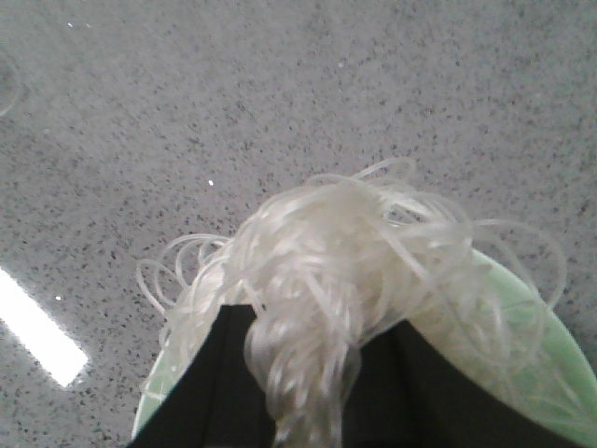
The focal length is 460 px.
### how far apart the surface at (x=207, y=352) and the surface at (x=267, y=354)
1.2 centimeters

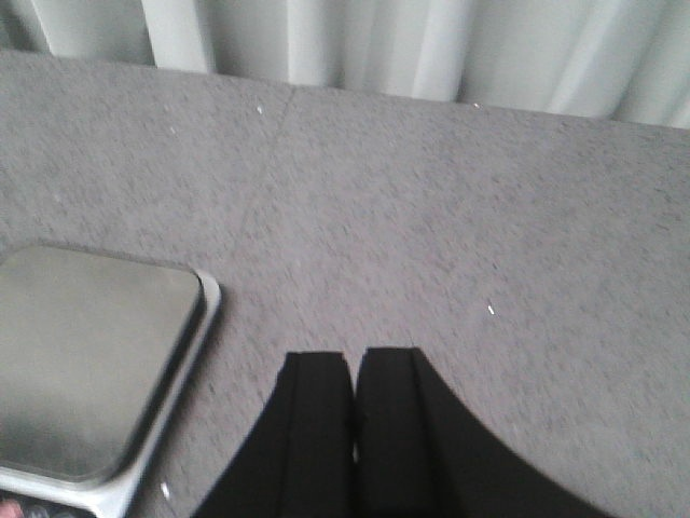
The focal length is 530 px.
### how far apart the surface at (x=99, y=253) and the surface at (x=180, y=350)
9.2 centimeters

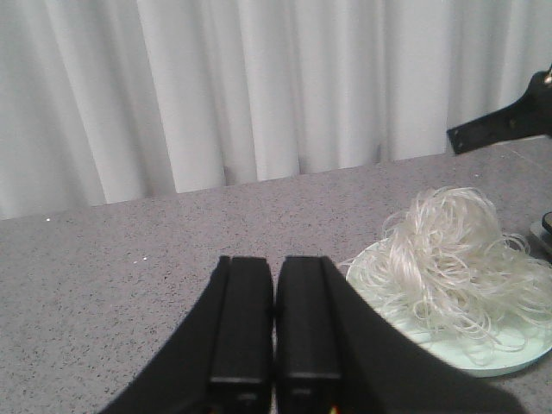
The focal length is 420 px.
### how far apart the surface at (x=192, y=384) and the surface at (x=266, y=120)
60.4 centimeters

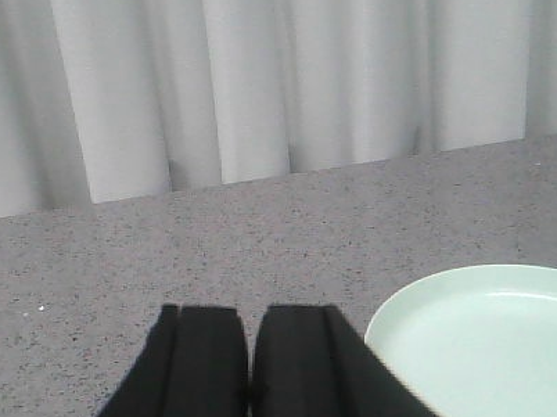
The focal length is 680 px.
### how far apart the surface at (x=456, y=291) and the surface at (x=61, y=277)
31.1 centimeters

